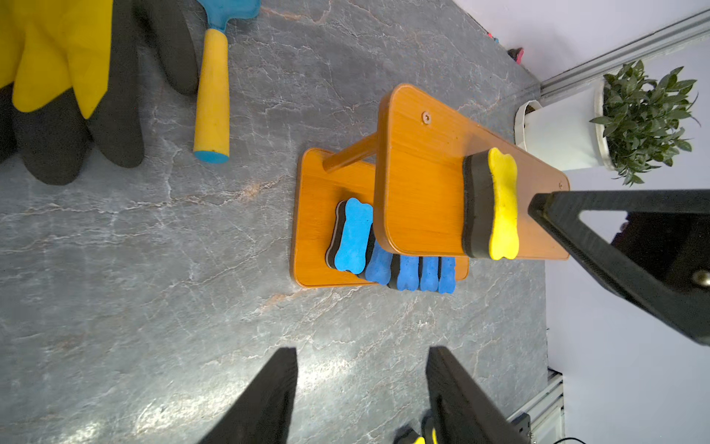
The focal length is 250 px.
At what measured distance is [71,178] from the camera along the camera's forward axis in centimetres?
16.1

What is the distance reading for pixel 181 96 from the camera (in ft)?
0.666

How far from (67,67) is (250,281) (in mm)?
179

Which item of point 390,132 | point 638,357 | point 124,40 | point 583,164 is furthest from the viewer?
point 638,357

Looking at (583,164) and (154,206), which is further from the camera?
(583,164)

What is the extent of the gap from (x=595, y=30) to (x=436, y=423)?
787mm

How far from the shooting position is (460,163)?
17.6 cm

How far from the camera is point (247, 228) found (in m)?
0.228

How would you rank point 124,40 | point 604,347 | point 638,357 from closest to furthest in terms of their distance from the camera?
point 124,40 < point 638,357 < point 604,347

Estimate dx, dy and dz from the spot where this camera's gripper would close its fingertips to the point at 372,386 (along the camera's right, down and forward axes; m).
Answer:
(0.017, 0.137, 0.202)

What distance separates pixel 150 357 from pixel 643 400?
0.876m

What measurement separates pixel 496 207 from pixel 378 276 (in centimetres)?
14.7

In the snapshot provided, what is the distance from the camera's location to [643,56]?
545 mm

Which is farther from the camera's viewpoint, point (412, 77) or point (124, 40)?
point (412, 77)

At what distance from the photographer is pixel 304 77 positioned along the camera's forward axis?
26.6cm

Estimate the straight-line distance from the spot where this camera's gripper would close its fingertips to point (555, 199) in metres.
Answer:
0.132

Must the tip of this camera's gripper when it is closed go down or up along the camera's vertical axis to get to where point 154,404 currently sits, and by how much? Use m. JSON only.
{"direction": "down", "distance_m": 0.079}

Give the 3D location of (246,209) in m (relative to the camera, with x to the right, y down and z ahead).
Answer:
(-0.102, -0.008, 0.228)

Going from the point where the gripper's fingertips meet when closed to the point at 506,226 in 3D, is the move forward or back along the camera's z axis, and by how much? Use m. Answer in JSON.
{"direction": "forward", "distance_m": 0.066}

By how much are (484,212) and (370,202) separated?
153 mm

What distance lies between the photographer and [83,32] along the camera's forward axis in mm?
154

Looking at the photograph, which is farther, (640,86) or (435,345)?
(640,86)

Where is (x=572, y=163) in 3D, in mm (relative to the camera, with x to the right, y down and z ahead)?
(427, -104, 495)

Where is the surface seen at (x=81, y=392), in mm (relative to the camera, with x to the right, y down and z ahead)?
(-184, 108, 165)

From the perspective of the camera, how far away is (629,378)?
1.785 ft

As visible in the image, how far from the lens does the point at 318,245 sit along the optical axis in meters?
0.258

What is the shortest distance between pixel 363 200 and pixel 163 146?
0.190m
